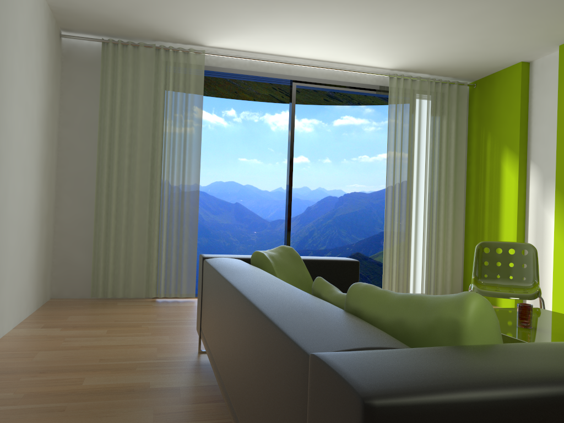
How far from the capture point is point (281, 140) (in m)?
11.8

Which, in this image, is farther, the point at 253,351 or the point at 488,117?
the point at 488,117

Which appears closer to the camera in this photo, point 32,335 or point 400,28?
point 32,335

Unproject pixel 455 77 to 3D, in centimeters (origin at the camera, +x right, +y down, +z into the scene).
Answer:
(207, -159, 583)

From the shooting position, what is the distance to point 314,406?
847 millimetres

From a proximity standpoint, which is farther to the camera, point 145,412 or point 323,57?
point 323,57

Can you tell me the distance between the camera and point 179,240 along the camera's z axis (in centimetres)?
504

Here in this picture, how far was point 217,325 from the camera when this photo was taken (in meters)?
2.17

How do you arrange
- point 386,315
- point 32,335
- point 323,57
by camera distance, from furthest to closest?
point 323,57 > point 32,335 > point 386,315

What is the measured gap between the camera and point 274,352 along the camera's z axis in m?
1.15

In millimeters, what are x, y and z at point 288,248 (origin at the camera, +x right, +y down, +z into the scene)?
(38, 221, 2952)

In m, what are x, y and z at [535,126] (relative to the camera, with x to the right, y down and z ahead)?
(2.64, -0.88, 5.09)

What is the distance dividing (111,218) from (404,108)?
3.48 m

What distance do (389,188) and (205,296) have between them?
11.3 ft

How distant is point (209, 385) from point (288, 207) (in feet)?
10.3

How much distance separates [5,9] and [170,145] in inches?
83.5

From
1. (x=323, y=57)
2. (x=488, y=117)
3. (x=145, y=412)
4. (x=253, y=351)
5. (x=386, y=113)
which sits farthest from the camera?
(x=386, y=113)

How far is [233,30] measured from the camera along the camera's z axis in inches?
181

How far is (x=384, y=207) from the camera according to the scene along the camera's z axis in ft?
37.8

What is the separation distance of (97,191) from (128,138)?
0.61 m

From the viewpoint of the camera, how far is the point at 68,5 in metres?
4.20

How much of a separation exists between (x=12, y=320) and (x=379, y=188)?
917 cm

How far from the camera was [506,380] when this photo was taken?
74 cm
